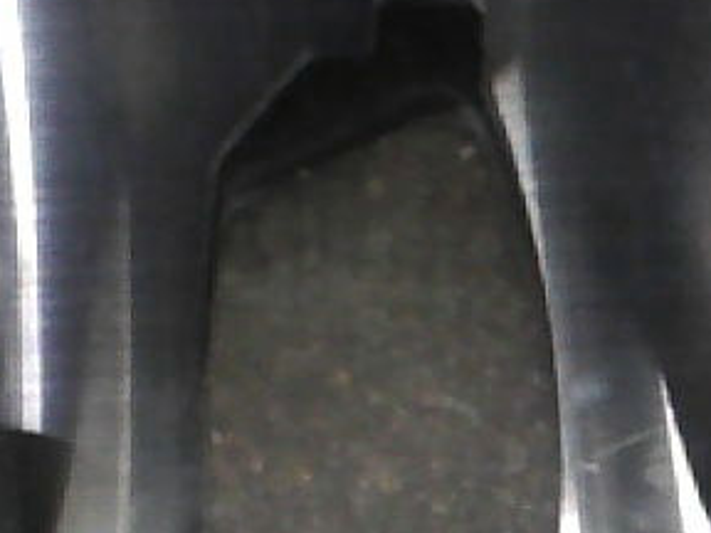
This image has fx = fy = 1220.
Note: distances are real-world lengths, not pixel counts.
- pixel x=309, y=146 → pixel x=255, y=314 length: 17 millimetres.
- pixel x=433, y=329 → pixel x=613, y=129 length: 30 millimetres.
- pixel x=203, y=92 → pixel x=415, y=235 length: 28 millimetres.
